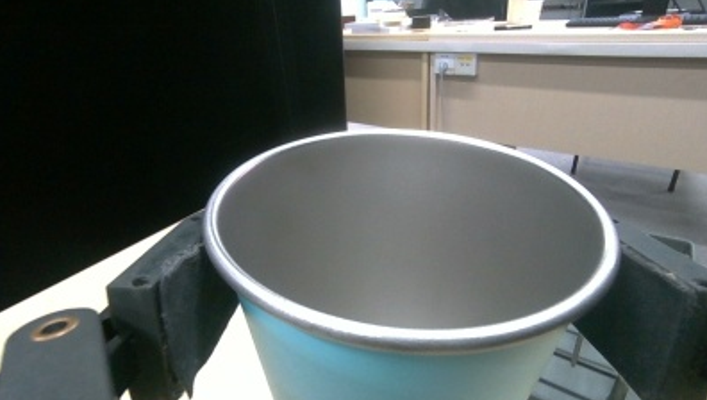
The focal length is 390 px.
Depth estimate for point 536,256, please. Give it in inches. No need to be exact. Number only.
4
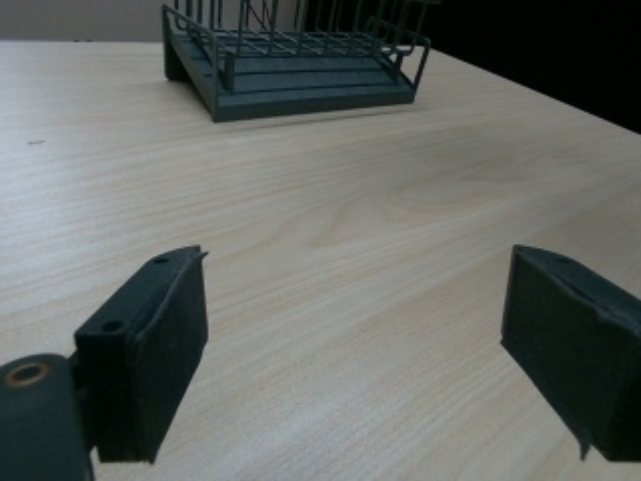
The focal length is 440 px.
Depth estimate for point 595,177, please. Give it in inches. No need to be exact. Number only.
16
